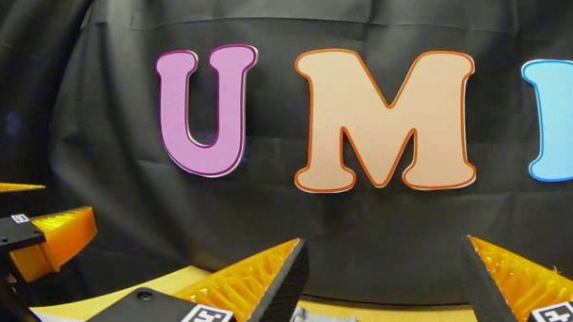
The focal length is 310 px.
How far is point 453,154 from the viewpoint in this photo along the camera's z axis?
538mm

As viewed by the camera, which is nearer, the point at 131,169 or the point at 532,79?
the point at 532,79

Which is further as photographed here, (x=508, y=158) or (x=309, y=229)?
(x=309, y=229)

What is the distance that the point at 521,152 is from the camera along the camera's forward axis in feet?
1.60

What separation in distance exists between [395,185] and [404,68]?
27.8 centimetres

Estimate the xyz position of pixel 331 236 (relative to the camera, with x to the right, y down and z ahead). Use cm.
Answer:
(8.9, 18.9, 64.5)

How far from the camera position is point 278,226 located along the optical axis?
692 millimetres

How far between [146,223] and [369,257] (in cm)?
53.7

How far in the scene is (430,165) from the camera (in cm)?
55.5

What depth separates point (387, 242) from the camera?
1.976 feet

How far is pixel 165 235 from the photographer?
703 millimetres

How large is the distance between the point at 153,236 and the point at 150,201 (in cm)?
10.5

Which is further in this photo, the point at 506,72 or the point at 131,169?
the point at 131,169

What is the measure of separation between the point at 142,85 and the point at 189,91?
0.13 meters

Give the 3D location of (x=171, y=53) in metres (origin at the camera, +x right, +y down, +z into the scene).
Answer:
(-0.285, -0.258, 0.633)

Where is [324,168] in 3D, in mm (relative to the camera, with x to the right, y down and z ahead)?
(77, 17, 628)

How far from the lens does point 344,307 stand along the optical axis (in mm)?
645

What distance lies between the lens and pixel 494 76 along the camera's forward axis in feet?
1.65

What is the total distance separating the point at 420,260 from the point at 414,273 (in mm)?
40

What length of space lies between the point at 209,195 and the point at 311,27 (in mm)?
484

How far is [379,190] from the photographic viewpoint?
602 millimetres
